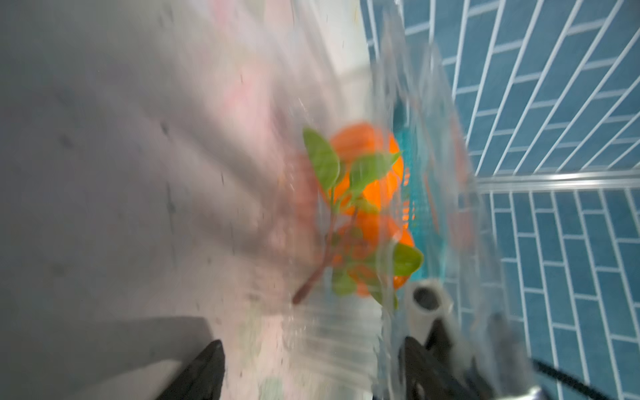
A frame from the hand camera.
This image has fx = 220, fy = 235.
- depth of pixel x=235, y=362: 0.111 m.
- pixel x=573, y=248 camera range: 0.523 m.
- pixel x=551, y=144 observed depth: 0.476 m.
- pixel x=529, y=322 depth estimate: 0.501 m.
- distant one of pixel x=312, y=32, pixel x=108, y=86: Pixel x=312, y=32.
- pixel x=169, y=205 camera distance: 0.082 m.
